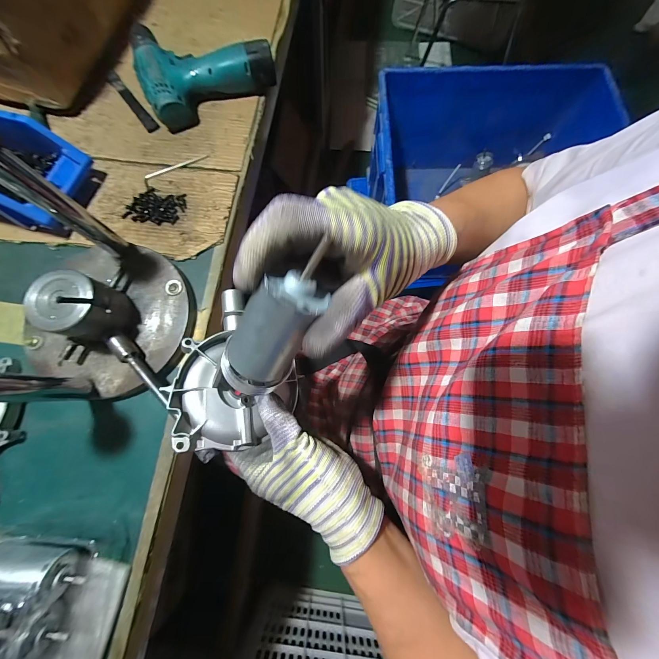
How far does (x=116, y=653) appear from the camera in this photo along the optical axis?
10.45 inches

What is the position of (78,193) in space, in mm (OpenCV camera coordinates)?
(-358, -194, 394)

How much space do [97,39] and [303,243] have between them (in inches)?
25.50

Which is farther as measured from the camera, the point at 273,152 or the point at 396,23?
the point at 396,23

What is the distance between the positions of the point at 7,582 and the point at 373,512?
0.320 metres

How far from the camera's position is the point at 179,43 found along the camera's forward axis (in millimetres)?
487

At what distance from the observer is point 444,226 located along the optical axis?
202 mm

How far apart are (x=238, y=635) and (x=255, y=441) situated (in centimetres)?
77.2

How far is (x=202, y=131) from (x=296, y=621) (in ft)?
3.656

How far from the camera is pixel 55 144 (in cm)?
35.9

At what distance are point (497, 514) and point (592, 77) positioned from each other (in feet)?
3.467

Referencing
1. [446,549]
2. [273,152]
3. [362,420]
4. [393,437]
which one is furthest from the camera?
[273,152]

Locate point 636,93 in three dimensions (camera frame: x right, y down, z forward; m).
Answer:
(1.446, -1.111, 1.300)

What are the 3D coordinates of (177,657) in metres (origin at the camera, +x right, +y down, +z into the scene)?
(-0.401, 0.868, 0.731)

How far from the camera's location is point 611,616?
102 mm

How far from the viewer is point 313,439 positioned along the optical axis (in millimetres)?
233

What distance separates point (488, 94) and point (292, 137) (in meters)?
0.751

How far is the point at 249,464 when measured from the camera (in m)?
0.233

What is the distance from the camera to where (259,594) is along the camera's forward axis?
774 mm

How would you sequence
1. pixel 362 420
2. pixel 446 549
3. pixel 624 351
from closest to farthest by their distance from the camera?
pixel 624 351
pixel 446 549
pixel 362 420

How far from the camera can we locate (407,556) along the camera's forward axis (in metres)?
0.228

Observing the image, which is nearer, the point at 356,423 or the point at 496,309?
the point at 496,309

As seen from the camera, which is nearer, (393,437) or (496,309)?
(496,309)
